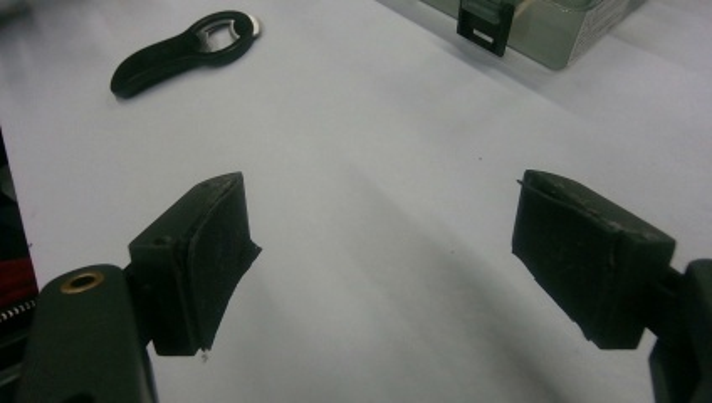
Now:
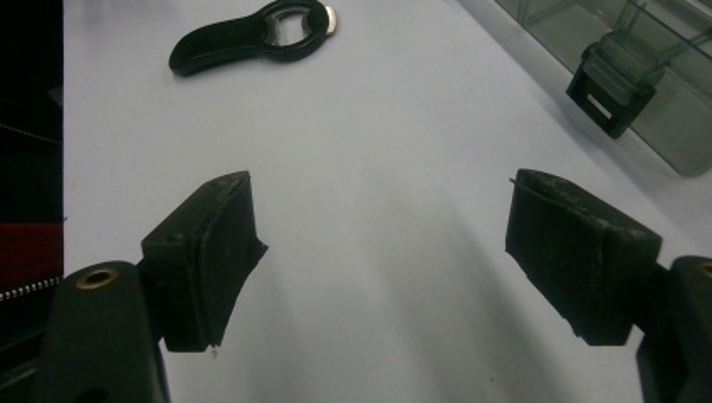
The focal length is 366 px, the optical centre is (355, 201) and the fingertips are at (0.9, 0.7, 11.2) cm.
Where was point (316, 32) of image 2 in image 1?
[243, 36]
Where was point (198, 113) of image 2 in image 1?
[149, 123]
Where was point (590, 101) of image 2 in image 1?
[476, 35]
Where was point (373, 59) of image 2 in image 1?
[299, 47]
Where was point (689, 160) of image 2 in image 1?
[554, 56]
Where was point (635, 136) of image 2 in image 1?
[514, 52]
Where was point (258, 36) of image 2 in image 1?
[193, 48]
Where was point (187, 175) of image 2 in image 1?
[153, 188]
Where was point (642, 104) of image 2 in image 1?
[509, 21]
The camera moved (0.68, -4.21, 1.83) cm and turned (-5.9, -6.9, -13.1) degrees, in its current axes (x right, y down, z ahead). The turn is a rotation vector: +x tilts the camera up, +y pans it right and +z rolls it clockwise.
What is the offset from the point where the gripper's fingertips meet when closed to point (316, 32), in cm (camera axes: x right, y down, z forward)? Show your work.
In image 1: (243, 36)
Lens distortion: small
Without the rotation = (243, 36) rotated by (5.9, 6.9, 13.1) degrees = (330, -24)
Shift in y = -24 − 32 = -56 px
Pixels from centre = -24 − 201 = -225 px
Depth = (focal length × move down − pixels from centre × move ahead) / shift = (366 × (-4.21) − (-225) × 1.83) / (-56) = (-1540.86 − (-411.75)) / (-56) = -1129.11 / (-56) = 20.2 cm
Right of the camera = (x − centre x) × depth / focal length = (316 − 355) × 20.2 / 366 = -2.2 cm
Down from the camera = (y − centre y) × depth / focal length = (32 − 201) × 20.2 / 366 = -9.3 cm
Offset = (right, down, depth) − fingertips = (-2.2, -9.3, 20.2) − (0.9, 0.7, 11.2) = (-3.1, -10.0, 9.0) cm
Between the fingers? no
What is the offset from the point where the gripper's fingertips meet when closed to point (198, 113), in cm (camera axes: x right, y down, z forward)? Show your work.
In image 1: (149, 123)
Lens distortion: small
Without the rotation = (149, 123) rotated by (5.9, 6.9, 13.1) degrees = (224, 49)
Shift in y = 49 − 113 = -64 px
Pixels from centre = 49 − 201 = -152 px
Depth = (focal length × move down − pixels from centre × move ahead) / shift = (366 × (-4.21) − (-152) × 1.83) / (-64) = (-1540.86 − (-278.16)) / (-64) = -1262.7 / (-64) = 19.7 cm
Right of the camera = (x − centre x) × depth / focal length = (198 − 355) × 19.7 / 366 = -8.5 cm
Down from the camera = (y − centre y) × depth / focal length = (113 − 201) × 19.7 / 366 = -4.7 cm
Offset = (right, down, depth) − fingertips = (-8.5, -4.7, 19.7) − (0.9, 0.7, 11.2) = (-9.4, -5.4, 8.5) cm
Between the fingers? no
